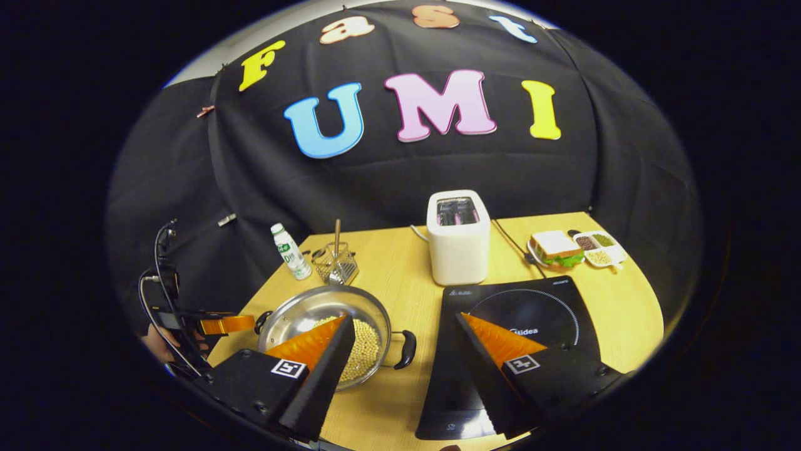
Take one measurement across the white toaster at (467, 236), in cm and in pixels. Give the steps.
Physical size ≈ 12.5 cm
Edges: (427, 239), (490, 235)
Size in pixels = √((490 − 427)² + (239 − 235)²) = 63 px
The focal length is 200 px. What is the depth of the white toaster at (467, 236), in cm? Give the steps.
Depth = focal length × physical size ÷ size in pixels = 200 × 12.5 ÷ 63 = 39.7 cm
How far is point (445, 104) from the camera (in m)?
0.591
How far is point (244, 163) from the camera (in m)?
0.689
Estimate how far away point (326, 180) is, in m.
0.793
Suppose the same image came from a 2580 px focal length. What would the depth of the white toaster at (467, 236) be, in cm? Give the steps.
Depth = focal length × physical size ÷ size in pixels = 2580 × 12.5 ÷ 63 = 511.9 cm
